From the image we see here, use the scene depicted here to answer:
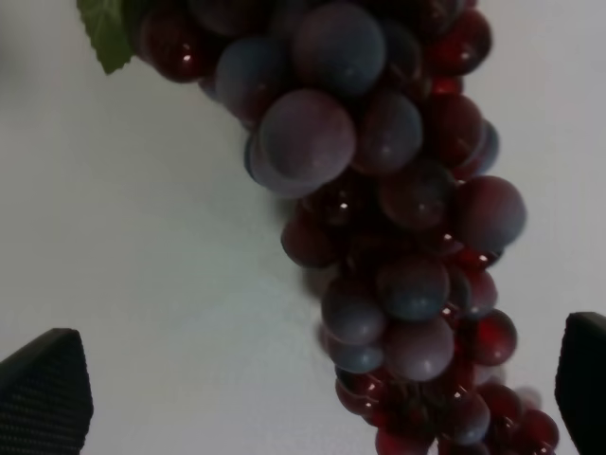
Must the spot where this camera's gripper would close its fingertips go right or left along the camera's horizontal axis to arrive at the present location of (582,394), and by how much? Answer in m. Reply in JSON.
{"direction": "right", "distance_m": 0.049}

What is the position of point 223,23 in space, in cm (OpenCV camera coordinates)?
(-1.7, -4.2, 11.9)

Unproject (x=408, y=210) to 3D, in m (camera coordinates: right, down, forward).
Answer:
(0.024, -0.004, 0.134)

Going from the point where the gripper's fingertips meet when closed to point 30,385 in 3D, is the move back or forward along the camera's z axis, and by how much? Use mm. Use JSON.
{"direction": "back", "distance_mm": 22}

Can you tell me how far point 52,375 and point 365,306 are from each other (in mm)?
72

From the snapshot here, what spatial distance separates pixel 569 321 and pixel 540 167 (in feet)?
0.305

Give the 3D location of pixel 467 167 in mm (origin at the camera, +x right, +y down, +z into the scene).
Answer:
(40, -15, 144)

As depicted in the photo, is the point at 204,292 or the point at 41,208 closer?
the point at 41,208

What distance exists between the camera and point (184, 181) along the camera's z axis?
17.8 cm

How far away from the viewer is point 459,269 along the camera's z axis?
0.164m

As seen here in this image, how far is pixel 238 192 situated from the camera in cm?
18.3

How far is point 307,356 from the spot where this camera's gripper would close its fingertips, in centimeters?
9.8

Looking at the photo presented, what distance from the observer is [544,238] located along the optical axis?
8.24 inches

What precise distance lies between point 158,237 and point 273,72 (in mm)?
89

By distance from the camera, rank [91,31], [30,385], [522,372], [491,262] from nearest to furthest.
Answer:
1. [30,385]
2. [91,31]
3. [491,262]
4. [522,372]

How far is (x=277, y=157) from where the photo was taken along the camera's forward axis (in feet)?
0.357

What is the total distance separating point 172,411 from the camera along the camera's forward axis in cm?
21.8

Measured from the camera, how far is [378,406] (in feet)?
0.675

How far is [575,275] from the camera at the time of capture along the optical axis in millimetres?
219

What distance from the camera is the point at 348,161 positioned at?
0.360 ft

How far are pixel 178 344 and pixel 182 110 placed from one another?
0.275ft

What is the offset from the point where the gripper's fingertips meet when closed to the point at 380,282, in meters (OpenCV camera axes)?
(0.014, -0.015, 0.020)

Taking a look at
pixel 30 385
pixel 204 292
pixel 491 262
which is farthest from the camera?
pixel 204 292

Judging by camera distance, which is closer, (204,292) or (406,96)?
(406,96)

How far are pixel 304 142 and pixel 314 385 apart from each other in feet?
0.459

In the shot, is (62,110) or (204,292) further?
(204,292)
